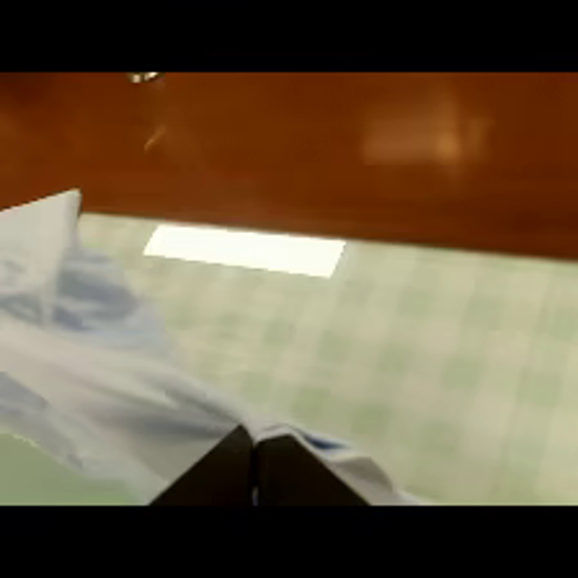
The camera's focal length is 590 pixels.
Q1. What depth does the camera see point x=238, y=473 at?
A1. 15.2 cm

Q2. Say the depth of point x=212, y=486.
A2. 14.1 cm

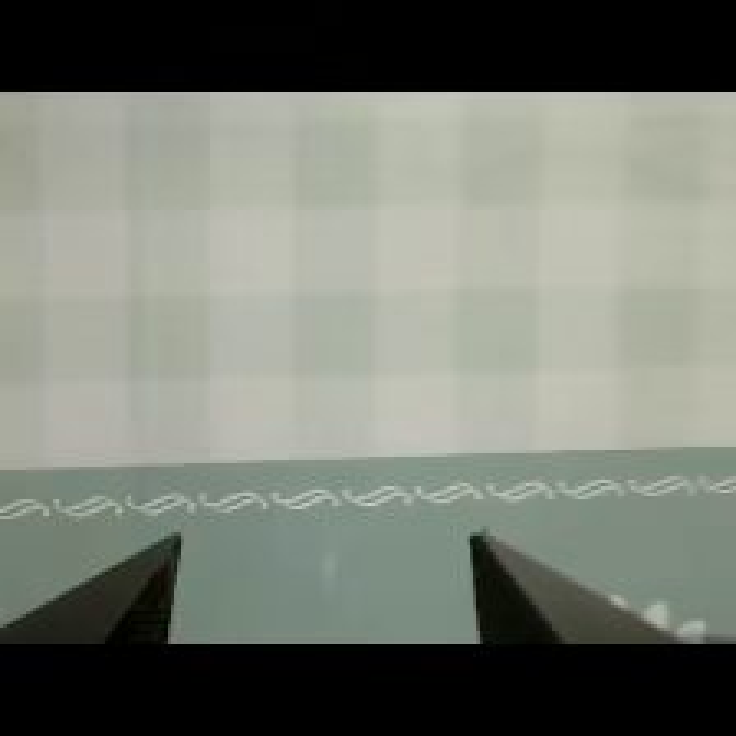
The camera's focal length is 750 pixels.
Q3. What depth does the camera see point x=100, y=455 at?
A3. 38.8 cm

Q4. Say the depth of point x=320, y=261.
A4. 38.6 cm

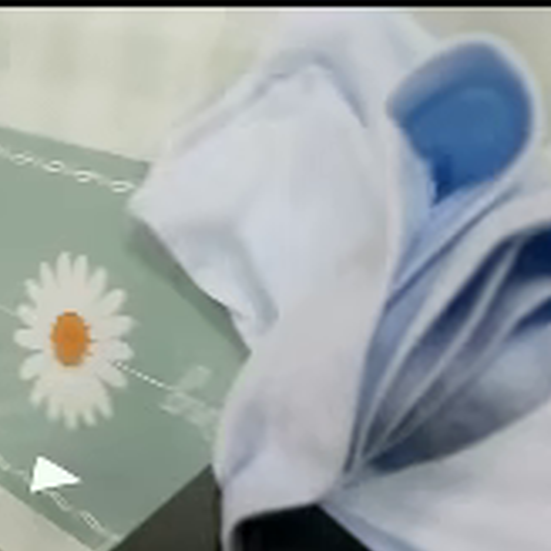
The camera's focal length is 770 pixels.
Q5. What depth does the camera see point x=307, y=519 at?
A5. 15.2 cm

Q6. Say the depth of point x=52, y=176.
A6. 49.6 cm

